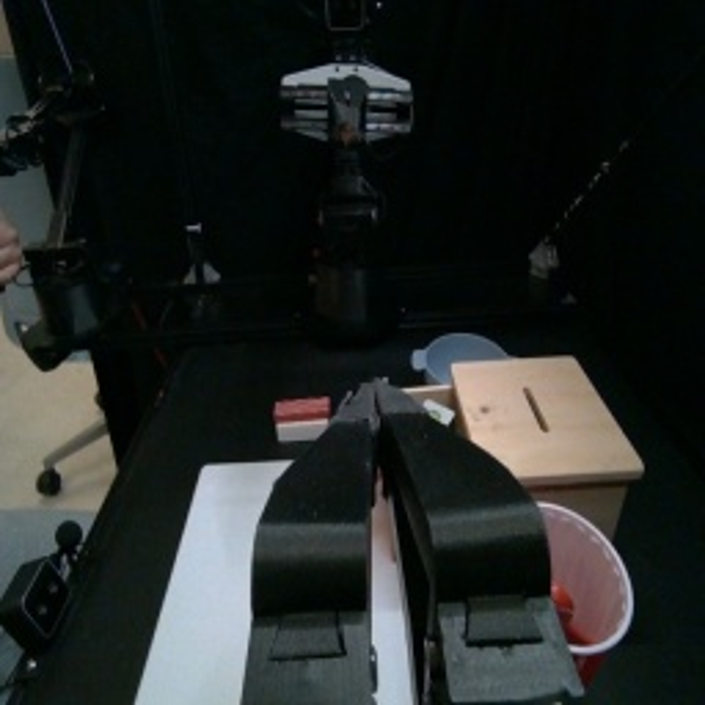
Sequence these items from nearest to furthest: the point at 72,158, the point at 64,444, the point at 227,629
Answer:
the point at 227,629, the point at 72,158, the point at 64,444

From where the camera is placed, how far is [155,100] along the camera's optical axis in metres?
0.81

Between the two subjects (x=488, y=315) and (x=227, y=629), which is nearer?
(x=227, y=629)

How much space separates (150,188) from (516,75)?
0.75m

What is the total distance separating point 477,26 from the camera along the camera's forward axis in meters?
0.81

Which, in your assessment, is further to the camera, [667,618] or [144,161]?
[144,161]

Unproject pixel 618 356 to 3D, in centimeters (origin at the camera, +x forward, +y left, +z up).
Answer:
(70.8, -43.6, -0.4)

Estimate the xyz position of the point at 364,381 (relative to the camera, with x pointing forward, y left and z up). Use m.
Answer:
(0.668, -0.015, -0.032)

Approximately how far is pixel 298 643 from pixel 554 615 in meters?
0.04

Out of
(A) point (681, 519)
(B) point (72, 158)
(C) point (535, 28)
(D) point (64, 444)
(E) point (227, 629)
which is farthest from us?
(D) point (64, 444)

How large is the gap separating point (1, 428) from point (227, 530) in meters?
1.44

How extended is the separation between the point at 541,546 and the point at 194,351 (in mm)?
730

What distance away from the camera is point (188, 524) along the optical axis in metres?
0.48

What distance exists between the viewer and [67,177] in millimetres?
674

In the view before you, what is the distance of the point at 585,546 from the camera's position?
0.32 meters

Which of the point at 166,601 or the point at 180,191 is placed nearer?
the point at 166,601

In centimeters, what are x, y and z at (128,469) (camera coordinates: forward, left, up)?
(54.0, 28.7, -11.0)

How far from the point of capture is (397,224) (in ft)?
3.05

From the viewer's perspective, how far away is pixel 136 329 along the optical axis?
0.78m

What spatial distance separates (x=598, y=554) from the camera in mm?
307

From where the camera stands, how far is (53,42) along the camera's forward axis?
763mm

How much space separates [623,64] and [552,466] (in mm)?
582

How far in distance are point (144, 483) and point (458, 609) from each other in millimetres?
539
